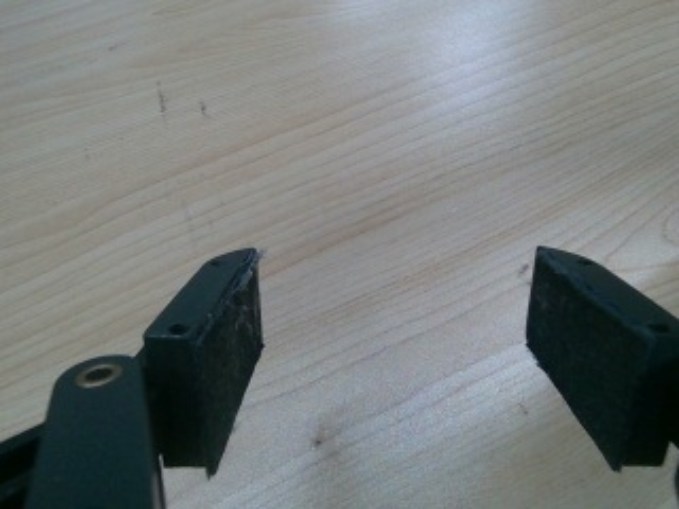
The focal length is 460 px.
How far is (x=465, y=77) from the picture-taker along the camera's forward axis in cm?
23.3

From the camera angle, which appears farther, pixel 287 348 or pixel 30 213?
pixel 30 213

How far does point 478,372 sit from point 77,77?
0.927 ft

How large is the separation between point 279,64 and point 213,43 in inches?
2.07

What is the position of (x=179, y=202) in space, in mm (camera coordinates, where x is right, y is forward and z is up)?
(-73, 211, 24)

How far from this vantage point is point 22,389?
0.17 m

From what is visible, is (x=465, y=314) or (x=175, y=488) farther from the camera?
(x=465, y=314)

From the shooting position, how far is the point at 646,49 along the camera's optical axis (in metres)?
0.23

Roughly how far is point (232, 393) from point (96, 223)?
6.34 inches

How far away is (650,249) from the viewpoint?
6.57 inches

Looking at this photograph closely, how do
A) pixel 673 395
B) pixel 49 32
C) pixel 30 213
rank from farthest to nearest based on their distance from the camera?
1. pixel 49 32
2. pixel 30 213
3. pixel 673 395

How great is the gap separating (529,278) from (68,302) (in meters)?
0.18

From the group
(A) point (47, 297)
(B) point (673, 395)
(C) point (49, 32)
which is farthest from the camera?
(C) point (49, 32)

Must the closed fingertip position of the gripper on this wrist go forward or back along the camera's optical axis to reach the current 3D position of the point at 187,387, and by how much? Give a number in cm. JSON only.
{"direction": "back", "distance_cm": 4.4}

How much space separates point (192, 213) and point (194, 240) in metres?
0.02

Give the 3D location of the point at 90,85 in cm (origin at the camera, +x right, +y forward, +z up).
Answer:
(-14.7, 27.4, 10.0)

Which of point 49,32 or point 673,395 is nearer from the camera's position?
point 673,395

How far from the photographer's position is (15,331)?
0.602 feet

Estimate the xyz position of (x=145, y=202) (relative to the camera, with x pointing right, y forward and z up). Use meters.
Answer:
(-0.090, 0.214, 0.024)

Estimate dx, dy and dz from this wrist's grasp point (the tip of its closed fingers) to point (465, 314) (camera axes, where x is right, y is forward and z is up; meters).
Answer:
(0.033, 0.049, -0.014)

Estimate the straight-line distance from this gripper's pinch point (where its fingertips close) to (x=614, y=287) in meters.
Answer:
0.05

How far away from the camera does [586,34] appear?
241 millimetres

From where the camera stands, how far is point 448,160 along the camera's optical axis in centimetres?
20.4

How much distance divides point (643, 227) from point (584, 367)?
0.12 metres

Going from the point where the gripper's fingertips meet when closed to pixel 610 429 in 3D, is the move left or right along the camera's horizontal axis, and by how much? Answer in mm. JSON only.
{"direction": "right", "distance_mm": 34}

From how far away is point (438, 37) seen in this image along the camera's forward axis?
0.26 meters

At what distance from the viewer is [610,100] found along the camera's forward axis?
21.1cm
